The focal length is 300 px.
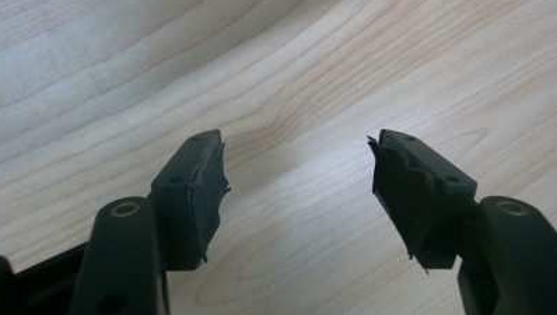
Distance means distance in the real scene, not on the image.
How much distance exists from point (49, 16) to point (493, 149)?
223 millimetres

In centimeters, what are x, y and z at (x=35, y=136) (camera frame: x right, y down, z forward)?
(-9.8, -0.8, 12.2)

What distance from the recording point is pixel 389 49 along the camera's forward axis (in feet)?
0.501

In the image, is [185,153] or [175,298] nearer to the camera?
[185,153]

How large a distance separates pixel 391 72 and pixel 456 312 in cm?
13.7

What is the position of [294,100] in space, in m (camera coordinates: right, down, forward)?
(0.008, -0.027, 0.143)

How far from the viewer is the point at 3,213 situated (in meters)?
0.121

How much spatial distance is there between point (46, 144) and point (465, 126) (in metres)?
0.200

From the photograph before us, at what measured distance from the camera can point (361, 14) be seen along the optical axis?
14.9 centimetres

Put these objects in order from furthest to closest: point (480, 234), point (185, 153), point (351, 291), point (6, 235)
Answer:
point (351, 291) → point (6, 235) → point (185, 153) → point (480, 234)

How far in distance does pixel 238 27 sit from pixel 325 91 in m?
0.049

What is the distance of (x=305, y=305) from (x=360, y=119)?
9.6 centimetres

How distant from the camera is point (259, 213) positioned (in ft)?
0.465

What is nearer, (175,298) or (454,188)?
(454,188)

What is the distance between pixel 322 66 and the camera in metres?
0.146

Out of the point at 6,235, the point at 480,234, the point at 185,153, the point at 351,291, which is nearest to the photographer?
the point at 480,234

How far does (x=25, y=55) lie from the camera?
0.121 metres

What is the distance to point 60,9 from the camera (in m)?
0.123

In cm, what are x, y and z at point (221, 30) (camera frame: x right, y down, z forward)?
(-2.5, -5.7, 13.6)

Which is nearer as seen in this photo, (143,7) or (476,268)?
(476,268)

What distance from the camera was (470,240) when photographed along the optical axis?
2.91 inches

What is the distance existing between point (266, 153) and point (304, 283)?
0.066 meters

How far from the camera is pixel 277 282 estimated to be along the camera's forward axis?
0.475 feet
